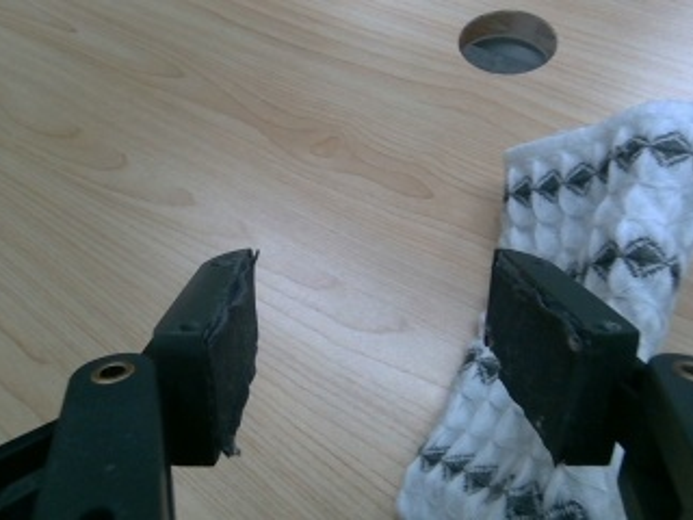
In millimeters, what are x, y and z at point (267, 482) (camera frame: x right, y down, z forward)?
(-28, 77, 163)

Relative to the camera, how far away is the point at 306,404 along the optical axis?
174mm

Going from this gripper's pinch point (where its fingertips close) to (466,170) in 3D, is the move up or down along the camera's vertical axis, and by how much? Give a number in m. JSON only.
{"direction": "up", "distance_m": 0.047}

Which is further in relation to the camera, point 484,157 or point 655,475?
point 484,157

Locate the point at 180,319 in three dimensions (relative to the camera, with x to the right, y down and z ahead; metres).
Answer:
(-0.025, 0.009, 0.070)

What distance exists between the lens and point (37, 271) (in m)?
0.216

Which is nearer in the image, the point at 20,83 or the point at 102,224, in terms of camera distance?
the point at 102,224

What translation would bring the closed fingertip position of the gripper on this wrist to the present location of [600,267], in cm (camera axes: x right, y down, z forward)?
(6.5, -0.4, 1.9)

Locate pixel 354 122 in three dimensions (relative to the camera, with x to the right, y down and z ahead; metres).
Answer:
(0.004, -0.068, 0.234)

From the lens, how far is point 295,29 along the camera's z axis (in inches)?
10.75

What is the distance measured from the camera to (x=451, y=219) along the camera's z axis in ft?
0.661

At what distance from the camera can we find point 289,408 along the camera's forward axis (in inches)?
6.84

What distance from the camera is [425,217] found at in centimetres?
20.4

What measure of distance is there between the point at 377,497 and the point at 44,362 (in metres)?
0.147

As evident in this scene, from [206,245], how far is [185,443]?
0.492 ft

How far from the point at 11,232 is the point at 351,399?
189 millimetres

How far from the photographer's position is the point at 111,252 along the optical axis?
8.50 inches

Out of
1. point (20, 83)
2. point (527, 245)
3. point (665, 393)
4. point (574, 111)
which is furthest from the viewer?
point (20, 83)

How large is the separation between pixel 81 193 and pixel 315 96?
0.130 metres

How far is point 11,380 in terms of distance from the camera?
7.57 inches

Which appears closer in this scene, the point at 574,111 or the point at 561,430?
the point at 561,430

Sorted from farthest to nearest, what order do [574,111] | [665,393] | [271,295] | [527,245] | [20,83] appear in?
[20,83] > [574,111] > [271,295] > [527,245] > [665,393]

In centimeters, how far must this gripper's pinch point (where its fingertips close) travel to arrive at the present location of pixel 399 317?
7.5

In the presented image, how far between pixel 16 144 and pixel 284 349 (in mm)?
204

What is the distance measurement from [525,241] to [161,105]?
0.204 metres

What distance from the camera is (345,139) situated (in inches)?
9.03

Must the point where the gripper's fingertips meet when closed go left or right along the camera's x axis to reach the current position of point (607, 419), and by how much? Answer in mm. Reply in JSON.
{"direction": "right", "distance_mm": 34}
